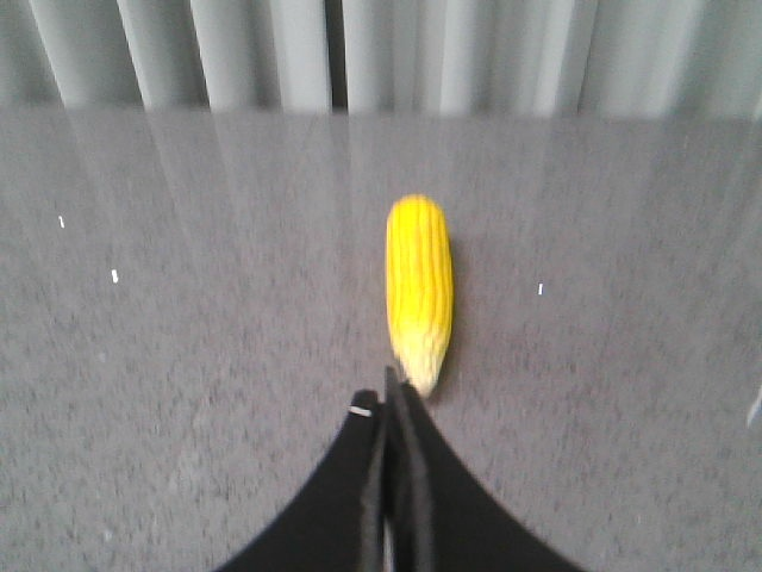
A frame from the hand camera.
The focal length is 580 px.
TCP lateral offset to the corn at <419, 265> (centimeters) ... right by 2.4
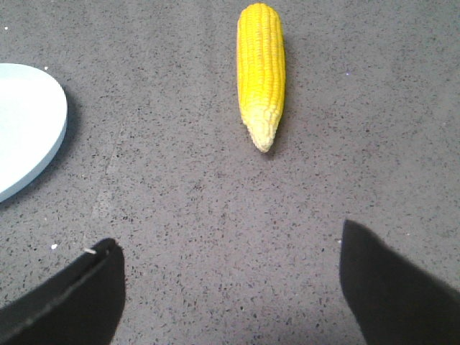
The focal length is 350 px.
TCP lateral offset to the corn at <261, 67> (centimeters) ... right by 2.6
